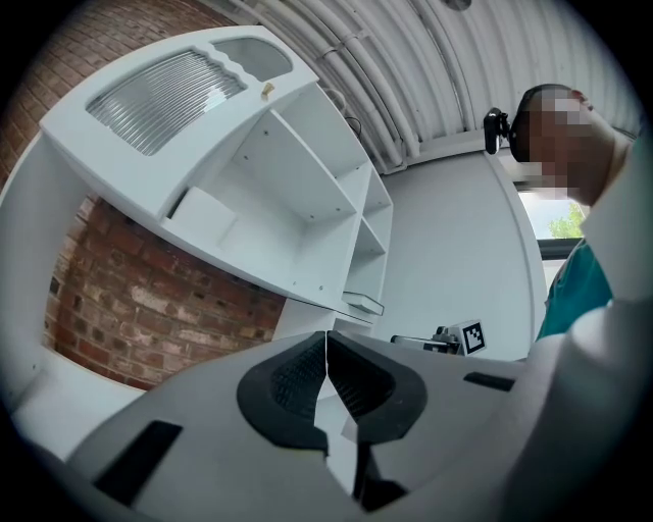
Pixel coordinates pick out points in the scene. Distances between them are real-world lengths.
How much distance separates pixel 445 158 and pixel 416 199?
621 mm

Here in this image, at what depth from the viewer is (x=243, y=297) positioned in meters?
0.51

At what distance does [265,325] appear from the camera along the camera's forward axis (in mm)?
567

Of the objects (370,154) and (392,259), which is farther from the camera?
(370,154)

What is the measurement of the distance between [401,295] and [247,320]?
847 millimetres

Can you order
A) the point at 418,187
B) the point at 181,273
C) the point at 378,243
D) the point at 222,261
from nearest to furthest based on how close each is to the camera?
the point at 222,261
the point at 181,273
the point at 378,243
the point at 418,187

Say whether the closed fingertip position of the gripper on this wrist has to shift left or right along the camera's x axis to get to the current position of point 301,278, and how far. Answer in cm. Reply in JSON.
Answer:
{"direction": "left", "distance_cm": 8.8}

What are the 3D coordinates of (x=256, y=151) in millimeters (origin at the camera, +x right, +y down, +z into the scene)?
(-194, -307, 366)

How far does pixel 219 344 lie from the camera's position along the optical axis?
1.412ft

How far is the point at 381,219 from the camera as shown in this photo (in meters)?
0.80

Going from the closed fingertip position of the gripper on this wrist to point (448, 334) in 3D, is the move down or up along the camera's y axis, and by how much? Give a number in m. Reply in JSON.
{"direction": "down", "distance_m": 0.102}

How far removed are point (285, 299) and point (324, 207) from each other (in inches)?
16.14

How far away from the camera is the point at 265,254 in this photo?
0.51 metres

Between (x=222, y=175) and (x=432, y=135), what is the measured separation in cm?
182.9

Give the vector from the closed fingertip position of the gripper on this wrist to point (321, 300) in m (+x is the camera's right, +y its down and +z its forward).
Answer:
(-0.015, 0.047, 0.258)

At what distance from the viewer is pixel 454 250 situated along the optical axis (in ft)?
2.60

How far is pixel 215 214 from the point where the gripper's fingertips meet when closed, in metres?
0.23

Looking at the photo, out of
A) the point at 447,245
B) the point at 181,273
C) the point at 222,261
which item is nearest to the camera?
the point at 222,261

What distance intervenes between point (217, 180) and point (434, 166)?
5.569ft

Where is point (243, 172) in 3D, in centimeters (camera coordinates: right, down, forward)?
(-27.1, -28.8, 44.0)

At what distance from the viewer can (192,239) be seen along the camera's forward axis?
17.5cm

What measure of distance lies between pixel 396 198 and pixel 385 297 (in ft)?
2.97

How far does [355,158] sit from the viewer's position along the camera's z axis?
0.62 metres

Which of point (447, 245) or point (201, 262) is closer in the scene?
point (201, 262)

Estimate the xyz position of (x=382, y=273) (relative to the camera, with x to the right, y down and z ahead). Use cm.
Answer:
(25.3, 6.5, 65.7)

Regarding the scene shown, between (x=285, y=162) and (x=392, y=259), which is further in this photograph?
(x=392, y=259)

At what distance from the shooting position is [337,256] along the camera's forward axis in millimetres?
470
